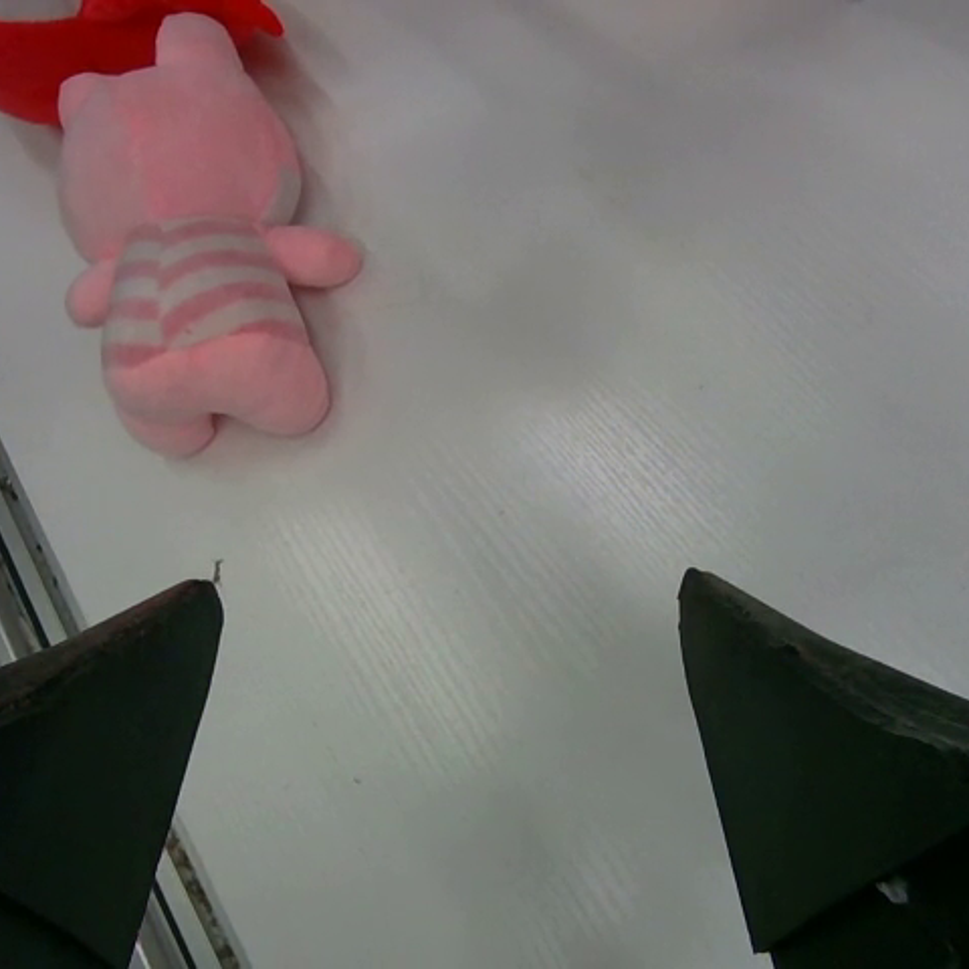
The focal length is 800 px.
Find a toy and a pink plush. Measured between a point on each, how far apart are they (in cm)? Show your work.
Toy: pixel (11, 51), depth: about 39.9 cm
Pink plush: pixel (180, 170), depth: about 33.9 cm
Difference in the image plane: about 13.8 cm
Depth difference = 39.9 - 33.9 = 6.0 cm
Total distance = sqrt(difference in the image plane^2 + depth difference^2) = sqrt(13.8^2 + 6.0^2) = 15.0 cm
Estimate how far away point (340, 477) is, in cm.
35.7
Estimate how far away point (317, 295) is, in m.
0.39
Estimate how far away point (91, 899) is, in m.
0.10
